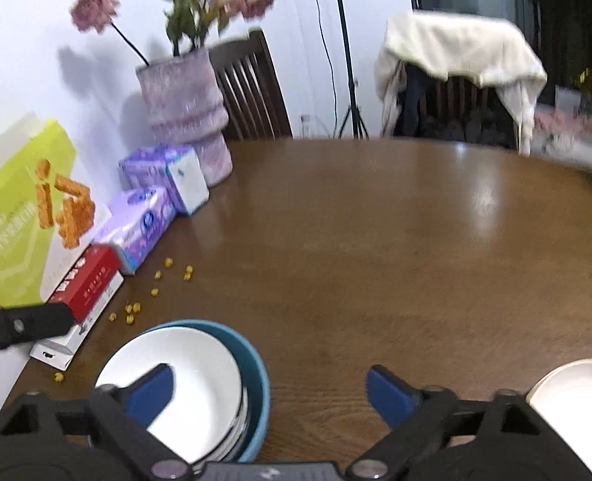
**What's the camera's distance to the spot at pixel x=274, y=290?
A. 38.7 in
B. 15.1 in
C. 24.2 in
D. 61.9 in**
B.

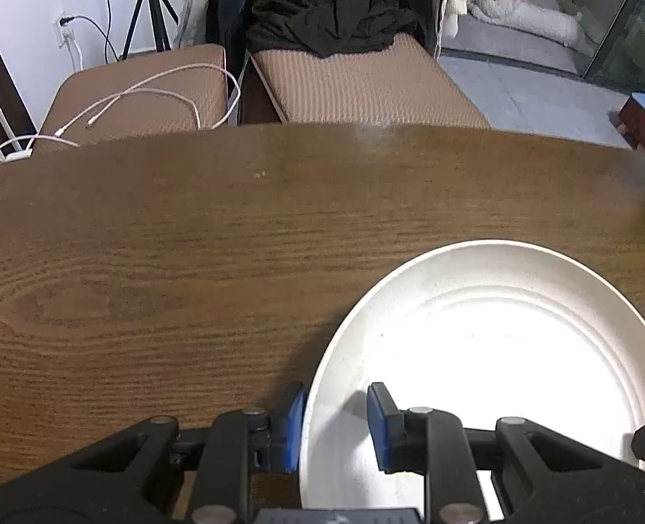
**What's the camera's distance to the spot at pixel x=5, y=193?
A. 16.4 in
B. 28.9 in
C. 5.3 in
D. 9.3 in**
D.

